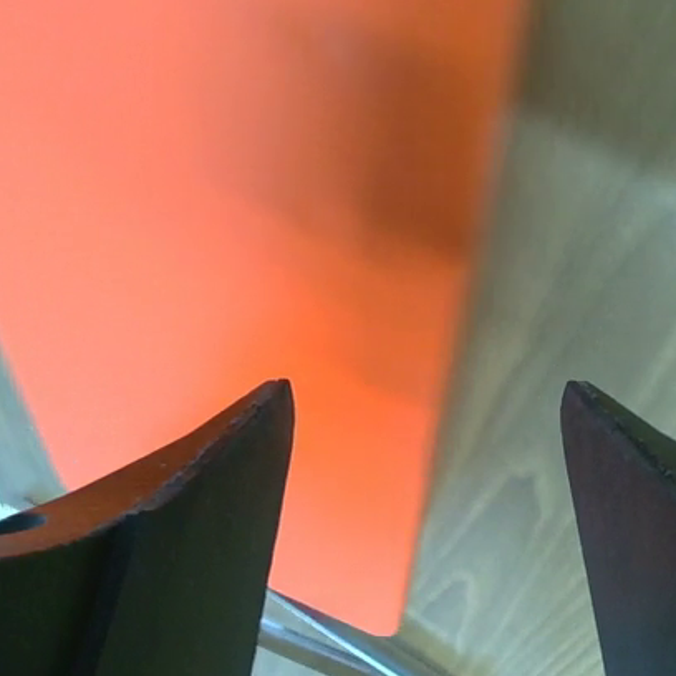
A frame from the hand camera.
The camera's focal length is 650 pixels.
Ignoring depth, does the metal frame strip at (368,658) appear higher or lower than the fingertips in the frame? lower
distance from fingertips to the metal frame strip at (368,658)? approx 0.332 meters
